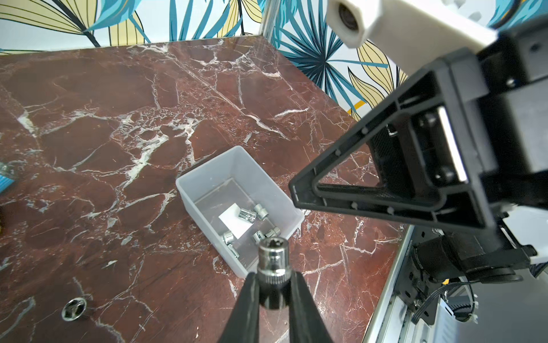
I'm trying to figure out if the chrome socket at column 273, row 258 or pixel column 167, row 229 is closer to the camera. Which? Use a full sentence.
Of the chrome socket at column 273, row 258 and pixel column 167, row 229, the lower depth value goes to the chrome socket at column 273, row 258.

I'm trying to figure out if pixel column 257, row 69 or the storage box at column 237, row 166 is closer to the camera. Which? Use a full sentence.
Of pixel column 257, row 69 and the storage box at column 237, row 166, the lower depth value goes to the storage box at column 237, row 166.

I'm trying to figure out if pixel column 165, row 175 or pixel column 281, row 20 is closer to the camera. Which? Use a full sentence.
Of pixel column 165, row 175 and pixel column 281, row 20, the lower depth value goes to pixel column 165, row 175.

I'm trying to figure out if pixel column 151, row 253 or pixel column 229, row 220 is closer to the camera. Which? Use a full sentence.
Of pixel column 151, row 253 and pixel column 229, row 220, the lower depth value goes to pixel column 151, row 253.

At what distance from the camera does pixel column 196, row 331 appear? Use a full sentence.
Along the camera's viewing axis, pixel column 196, row 331 is 22.4 centimetres out.

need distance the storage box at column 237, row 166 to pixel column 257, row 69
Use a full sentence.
The 3D distance between the storage box at column 237, row 166 and pixel column 257, row 69 comes to 37.4 centimetres.

